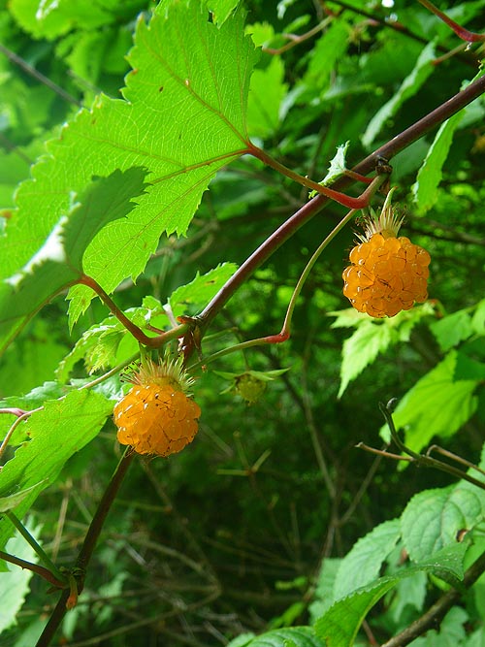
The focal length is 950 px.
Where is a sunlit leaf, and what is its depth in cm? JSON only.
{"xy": [366, 558], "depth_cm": 23.2}
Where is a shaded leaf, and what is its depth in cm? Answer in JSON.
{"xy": [402, 93], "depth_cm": 25.1}
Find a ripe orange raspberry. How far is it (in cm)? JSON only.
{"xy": [385, 268], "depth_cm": 16.0}
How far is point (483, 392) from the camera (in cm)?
26.8
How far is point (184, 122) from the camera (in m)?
0.165
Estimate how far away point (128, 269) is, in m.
0.171
